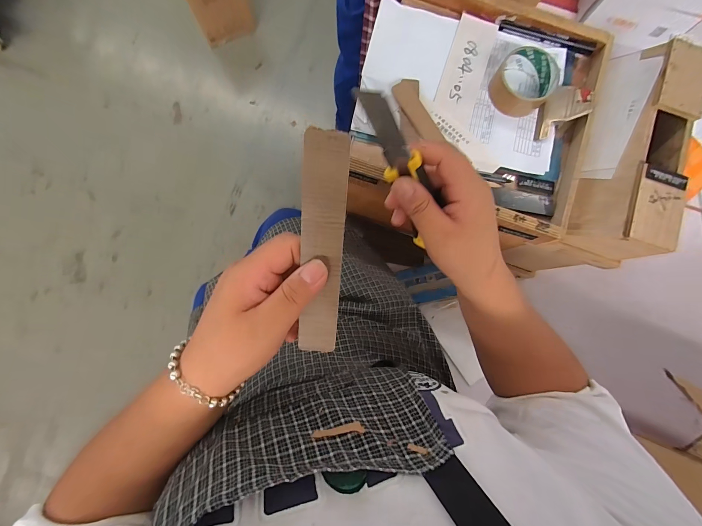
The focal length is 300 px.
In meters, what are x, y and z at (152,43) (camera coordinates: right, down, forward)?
(-1.006, -1.112, 1.510)

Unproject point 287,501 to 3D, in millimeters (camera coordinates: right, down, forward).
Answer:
(-41, 155, 193)

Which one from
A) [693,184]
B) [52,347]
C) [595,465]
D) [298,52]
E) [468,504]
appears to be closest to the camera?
[468,504]

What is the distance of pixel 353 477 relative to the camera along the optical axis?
208 millimetres

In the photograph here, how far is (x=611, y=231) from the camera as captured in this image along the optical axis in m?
0.41

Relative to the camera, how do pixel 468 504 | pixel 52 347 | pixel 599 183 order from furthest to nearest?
pixel 52 347 → pixel 599 183 → pixel 468 504

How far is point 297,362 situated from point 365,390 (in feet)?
0.49

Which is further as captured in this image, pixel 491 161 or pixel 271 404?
pixel 491 161

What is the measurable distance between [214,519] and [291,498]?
47 millimetres

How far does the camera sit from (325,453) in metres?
0.21

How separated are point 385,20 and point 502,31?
0.628ft

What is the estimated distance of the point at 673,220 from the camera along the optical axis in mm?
392

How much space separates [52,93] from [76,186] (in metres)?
0.49

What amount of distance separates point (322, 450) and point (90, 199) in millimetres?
1682

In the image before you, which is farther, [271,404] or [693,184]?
[693,184]

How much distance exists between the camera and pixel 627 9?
28.27 inches

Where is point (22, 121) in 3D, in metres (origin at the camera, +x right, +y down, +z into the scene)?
(-1.553, -0.669, 1.411)

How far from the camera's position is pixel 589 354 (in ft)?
2.31

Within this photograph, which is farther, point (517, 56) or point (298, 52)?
point (298, 52)

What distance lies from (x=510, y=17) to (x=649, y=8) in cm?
56.1

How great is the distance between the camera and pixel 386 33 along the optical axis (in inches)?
17.80

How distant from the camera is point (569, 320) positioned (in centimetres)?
72.4

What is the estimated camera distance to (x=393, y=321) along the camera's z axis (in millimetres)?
479
